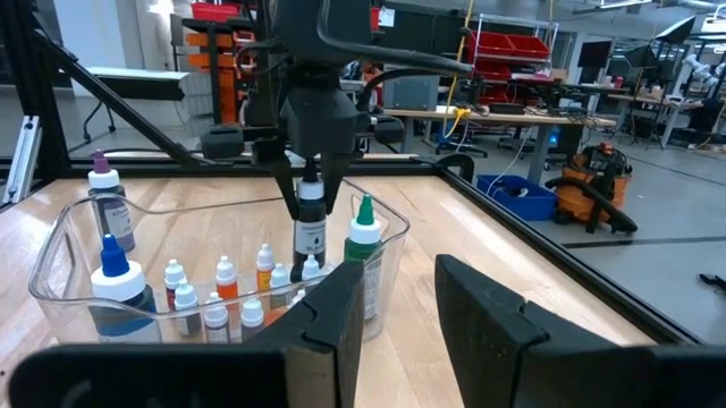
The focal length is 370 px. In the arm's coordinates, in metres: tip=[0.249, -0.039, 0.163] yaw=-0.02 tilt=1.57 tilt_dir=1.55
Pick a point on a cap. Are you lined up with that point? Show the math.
Cap: at (253, 315)
Spot straight below the gripper: below the picture
Gap right in the picture ≈ -0.081 m
Gap up in the picture ≈ 0.113 m
Picture right, in the arm's axes = (cos(yaw), sin(yaw)) = (cos(-0.02), sin(-0.02)) = (1.000, -0.020)
Picture up, in the arm's axes = (-sin(yaw), cos(yaw)) = (0.020, 1.000)
Move = gap right · picture right + gap up · picture up = -0.081 · (1.000, -0.020) + 0.113 · (0.020, 1.000) = (-0.079, 0.115) m
Target = tip + move = (0.249, -0.039) + (-0.079, 0.115) = (0.170, 0.076) m
Distance to move = √((-0.079)² + 0.115²) = 0.140 m
Lined up (within 0.02 m)? 0.140 ≥ 0.02, so no
